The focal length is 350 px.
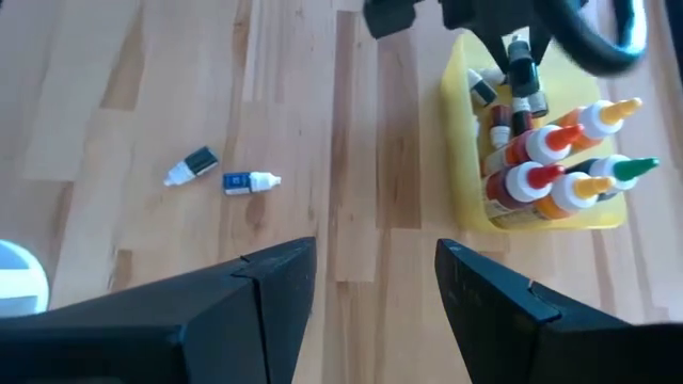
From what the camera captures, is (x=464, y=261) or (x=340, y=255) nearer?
(x=464, y=261)

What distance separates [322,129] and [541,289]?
0.928ft

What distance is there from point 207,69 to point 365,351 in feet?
0.980

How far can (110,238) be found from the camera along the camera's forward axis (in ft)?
0.951

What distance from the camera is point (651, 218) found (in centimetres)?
35.6

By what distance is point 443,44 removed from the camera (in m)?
0.371

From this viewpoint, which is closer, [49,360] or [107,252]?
[49,360]

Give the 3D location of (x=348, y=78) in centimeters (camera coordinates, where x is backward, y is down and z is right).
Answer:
(-34.9, -11.6, 0.0)

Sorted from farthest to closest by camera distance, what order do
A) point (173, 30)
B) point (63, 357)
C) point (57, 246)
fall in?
1. point (173, 30)
2. point (57, 246)
3. point (63, 357)

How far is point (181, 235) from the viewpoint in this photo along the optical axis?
0.975ft

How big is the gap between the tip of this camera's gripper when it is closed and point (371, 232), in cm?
21.0

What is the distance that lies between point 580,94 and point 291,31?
0.963ft

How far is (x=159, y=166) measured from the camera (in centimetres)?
30.7

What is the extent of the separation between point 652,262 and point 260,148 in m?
0.405

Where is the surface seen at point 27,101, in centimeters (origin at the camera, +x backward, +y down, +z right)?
(-30.5, -8.1, -28.7)

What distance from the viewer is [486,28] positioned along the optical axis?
0.225 metres

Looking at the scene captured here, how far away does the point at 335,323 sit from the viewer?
297 mm

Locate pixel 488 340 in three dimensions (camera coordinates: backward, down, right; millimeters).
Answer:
(-75, 32, 30)

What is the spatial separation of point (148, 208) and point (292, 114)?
154 mm

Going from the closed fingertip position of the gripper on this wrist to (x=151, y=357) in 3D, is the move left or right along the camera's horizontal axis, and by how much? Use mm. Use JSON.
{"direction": "left", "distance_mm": 31}

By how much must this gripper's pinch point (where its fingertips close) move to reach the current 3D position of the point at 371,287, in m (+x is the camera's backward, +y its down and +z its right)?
(-0.198, 0.066, 0.011)

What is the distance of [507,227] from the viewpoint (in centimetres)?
28.1

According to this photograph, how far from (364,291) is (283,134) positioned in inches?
6.41

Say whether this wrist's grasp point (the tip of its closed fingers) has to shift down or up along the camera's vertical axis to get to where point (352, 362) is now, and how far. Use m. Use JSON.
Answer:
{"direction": "down", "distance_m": 0.125}

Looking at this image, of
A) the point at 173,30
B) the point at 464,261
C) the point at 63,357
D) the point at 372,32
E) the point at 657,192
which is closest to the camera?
the point at 63,357

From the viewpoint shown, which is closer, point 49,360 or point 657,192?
point 49,360

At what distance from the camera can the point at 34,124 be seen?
302 mm
